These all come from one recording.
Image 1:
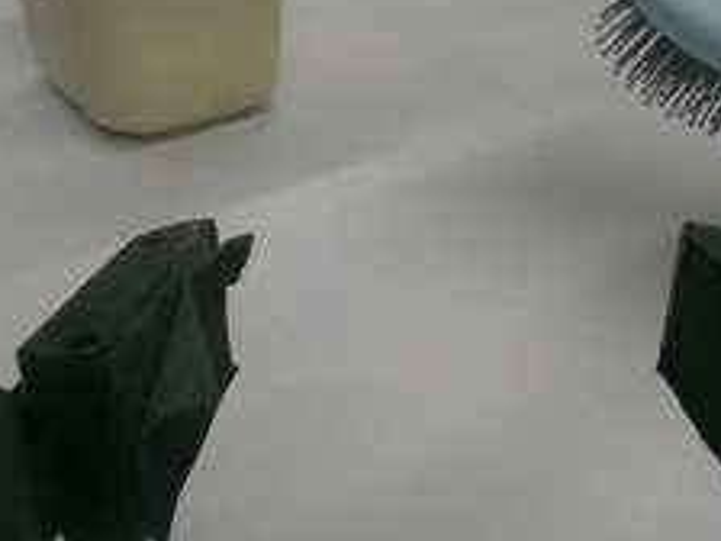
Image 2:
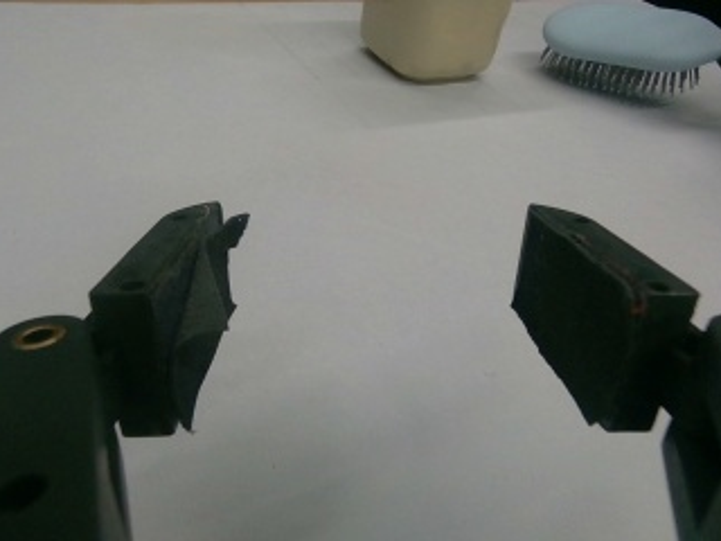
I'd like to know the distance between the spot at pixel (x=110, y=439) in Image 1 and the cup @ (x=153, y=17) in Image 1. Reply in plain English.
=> The 3D distance between the spot at pixel (x=110, y=439) in Image 1 and the cup @ (x=153, y=17) in Image 1 comes to 20.4 cm.
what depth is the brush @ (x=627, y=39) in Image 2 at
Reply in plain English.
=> The brush @ (x=627, y=39) in Image 2 appears at a camera distance of 35.8 cm.
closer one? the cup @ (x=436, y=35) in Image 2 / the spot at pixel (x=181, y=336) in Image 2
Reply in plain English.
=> Between the spot at pixel (x=181, y=336) in Image 2 and the cup @ (x=436, y=35) in Image 2, the nearer to the camera turns out to be the spot at pixel (x=181, y=336) in Image 2.
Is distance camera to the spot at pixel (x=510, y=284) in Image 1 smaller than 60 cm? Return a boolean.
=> True
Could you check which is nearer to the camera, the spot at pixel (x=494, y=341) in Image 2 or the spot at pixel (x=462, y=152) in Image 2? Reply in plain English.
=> Of the spot at pixel (x=494, y=341) in Image 2 and the spot at pixel (x=462, y=152) in Image 2, the one in front from the camera's view is the spot at pixel (x=494, y=341) in Image 2.
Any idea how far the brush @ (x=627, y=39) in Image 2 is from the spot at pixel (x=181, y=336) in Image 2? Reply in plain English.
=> Straight-line distance, the brush @ (x=627, y=39) in Image 2 to the spot at pixel (x=181, y=336) in Image 2: 39.9 cm.
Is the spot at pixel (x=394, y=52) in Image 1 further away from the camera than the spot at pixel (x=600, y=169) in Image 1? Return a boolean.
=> True
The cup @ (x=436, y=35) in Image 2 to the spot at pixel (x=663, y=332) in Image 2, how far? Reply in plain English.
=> The cup @ (x=436, y=35) in Image 2 and the spot at pixel (x=663, y=332) in Image 2 sit about 28.3 cm from each other.
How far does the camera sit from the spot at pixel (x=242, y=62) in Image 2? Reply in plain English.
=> The distance from the camera to the spot at pixel (x=242, y=62) in Image 2 is 32.5 cm.
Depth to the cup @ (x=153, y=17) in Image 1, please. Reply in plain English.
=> The camera is separated from the cup @ (x=153, y=17) in Image 1 by 24.7 cm.
